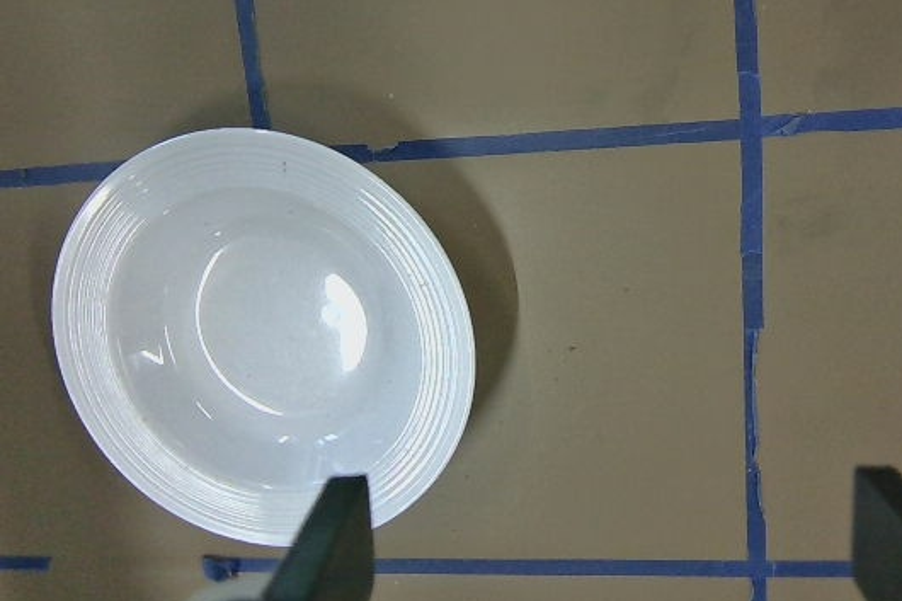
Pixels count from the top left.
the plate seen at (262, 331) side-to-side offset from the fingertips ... left by 7 in
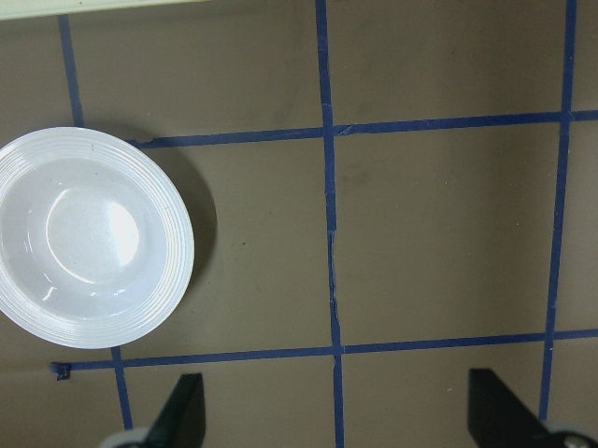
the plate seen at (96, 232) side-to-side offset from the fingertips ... left by 9 in
